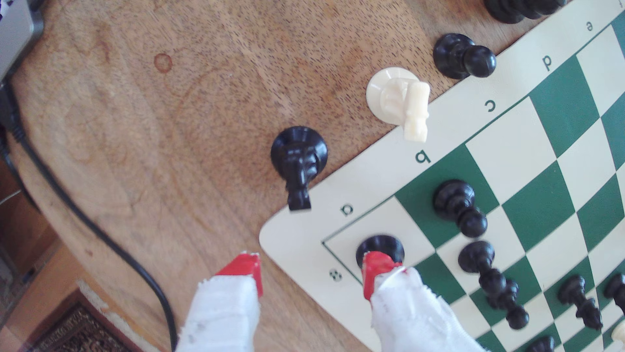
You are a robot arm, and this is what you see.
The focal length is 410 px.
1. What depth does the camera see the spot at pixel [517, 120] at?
15.2 centimeters
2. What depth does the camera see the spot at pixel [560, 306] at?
19.9 centimeters
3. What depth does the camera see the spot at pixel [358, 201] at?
16.3 centimeters
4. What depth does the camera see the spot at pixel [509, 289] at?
18.1 centimeters
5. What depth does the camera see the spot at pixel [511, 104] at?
14.9 centimeters
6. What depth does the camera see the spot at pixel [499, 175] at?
16.1 centimeters
